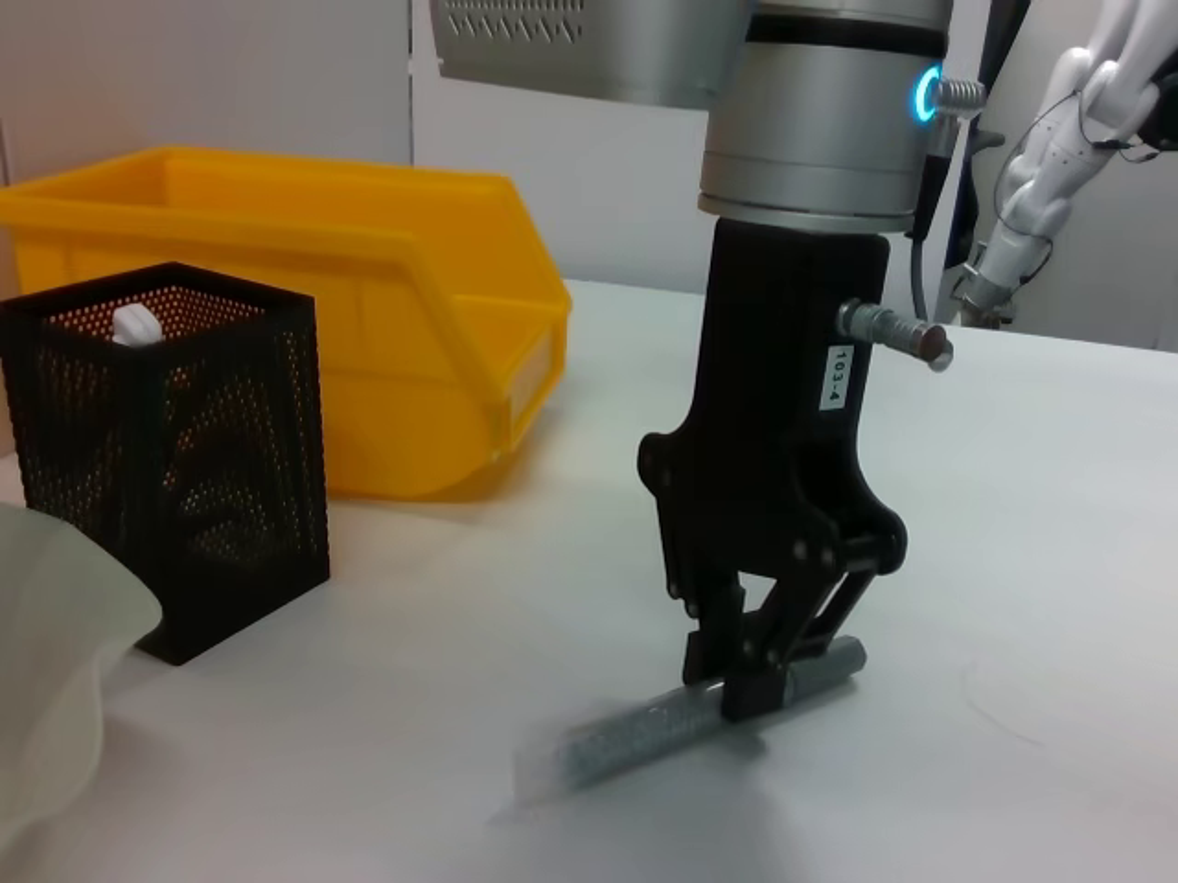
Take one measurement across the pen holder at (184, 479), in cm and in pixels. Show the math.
Real size ≈ 13.7 cm
Edges: (146, 270), (213, 646)
Size in pixels = √((213 - 146)² + (646 - 270)²) = 382 px
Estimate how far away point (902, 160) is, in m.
0.259
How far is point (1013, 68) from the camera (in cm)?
241.2
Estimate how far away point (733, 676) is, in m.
0.336
